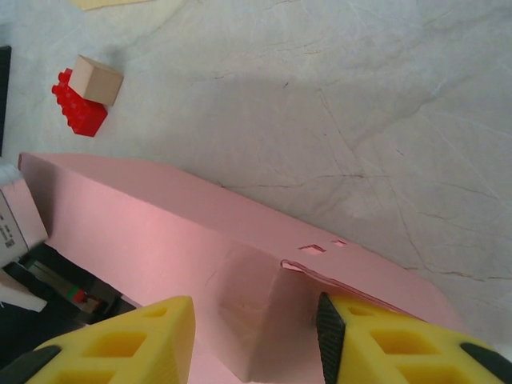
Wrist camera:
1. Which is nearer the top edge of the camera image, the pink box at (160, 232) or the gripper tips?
the pink box at (160, 232)
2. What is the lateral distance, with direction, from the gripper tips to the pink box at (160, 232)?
3.5 centimeters to the left
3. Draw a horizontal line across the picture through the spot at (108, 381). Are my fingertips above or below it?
above
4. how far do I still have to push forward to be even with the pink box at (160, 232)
2.9 centimeters
